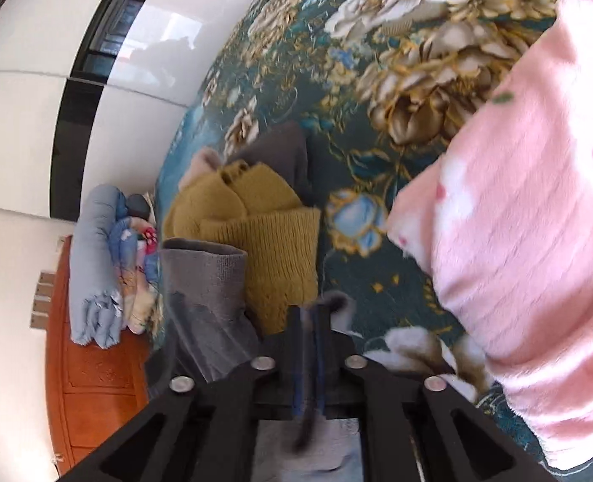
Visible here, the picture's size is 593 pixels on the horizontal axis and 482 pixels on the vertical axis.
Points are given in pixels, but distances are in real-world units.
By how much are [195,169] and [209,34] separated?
1267 millimetres

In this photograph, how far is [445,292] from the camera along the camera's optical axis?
0.118m

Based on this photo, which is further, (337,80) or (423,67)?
(337,80)

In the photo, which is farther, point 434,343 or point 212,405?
point 434,343

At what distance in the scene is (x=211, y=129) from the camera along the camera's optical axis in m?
0.698

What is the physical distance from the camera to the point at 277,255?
24.9 cm

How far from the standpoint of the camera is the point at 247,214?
0.250 m

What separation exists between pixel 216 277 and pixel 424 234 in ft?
0.528

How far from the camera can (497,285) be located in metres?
0.090

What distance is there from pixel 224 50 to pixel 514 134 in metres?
1.190

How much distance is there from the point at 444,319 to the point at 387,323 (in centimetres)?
5.3

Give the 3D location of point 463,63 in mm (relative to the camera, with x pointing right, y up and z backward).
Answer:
(157, 171, -166)

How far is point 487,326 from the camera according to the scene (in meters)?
0.095

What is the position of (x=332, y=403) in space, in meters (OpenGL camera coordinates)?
(0.010, -0.046, -0.063)

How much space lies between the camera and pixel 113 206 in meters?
1.113

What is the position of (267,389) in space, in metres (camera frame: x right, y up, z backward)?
(-0.009, -0.045, -0.070)

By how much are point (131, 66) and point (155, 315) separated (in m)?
1.380

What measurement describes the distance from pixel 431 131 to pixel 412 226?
0.126 m

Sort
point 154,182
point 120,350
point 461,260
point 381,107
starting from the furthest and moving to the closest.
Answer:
point 154,182
point 120,350
point 381,107
point 461,260

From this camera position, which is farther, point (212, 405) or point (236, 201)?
point (236, 201)

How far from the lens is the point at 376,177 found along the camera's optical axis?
240 millimetres

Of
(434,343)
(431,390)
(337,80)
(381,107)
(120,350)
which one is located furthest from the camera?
(120,350)

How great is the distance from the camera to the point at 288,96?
0.389m
